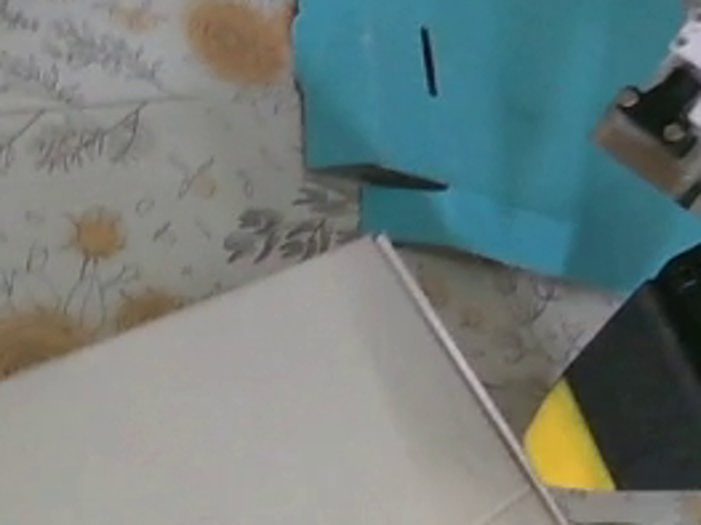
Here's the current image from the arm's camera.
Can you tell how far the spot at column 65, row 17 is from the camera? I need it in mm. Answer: 386 mm
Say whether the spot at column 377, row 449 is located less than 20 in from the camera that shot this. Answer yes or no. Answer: yes
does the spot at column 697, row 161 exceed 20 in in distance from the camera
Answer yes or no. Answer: no
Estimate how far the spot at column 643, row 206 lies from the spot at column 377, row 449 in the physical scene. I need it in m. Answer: 0.224 m
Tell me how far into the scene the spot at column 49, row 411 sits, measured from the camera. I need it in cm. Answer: 27.2 cm
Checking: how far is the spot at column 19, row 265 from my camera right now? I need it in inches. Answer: 12.8 in
